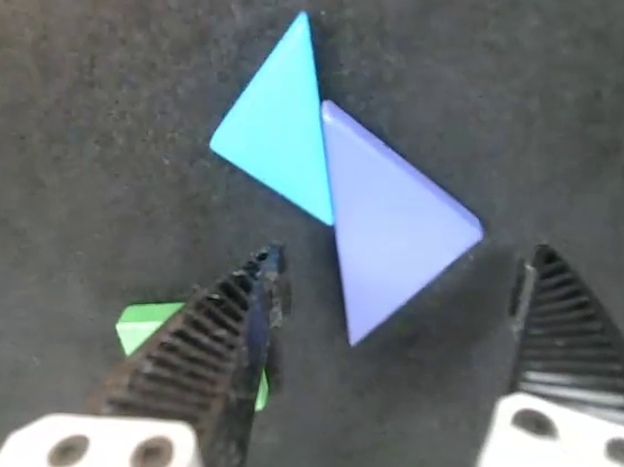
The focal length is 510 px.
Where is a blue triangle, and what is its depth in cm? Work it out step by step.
Location: (274, 129)
Endpoints: (216, 129), (320, 118)
Size in pixels = √((320 - 216)² + (129 - 118)²) = 105 px
Actual size ≈ 2.3 cm
Depth = focal length · actual size / size in pixels = 510 · 2.3 / 105 = 11.2 cm
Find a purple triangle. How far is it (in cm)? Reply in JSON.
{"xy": [388, 216], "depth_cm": 12.4}
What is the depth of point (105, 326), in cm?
14.8
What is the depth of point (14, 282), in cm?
14.0
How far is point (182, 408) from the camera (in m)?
0.08
